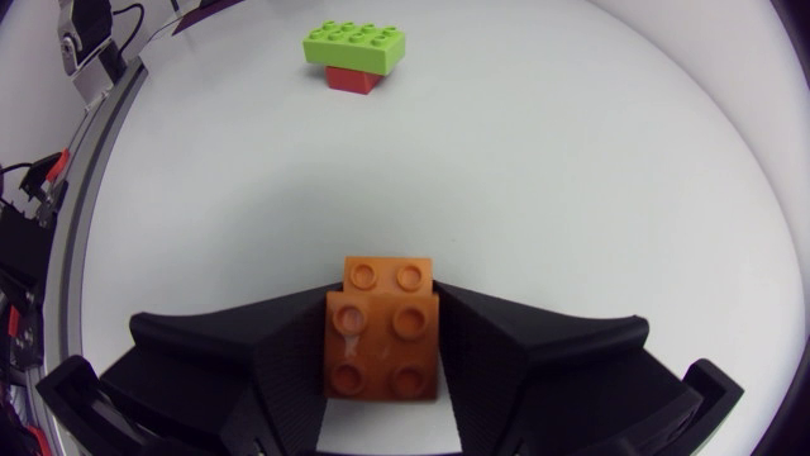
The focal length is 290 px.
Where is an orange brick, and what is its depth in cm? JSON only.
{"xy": [375, 274], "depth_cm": 8.8}
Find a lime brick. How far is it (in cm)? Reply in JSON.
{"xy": [363, 48], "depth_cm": 15.5}
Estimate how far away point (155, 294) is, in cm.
11.7
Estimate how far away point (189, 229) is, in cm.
13.8
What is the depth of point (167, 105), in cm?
21.3
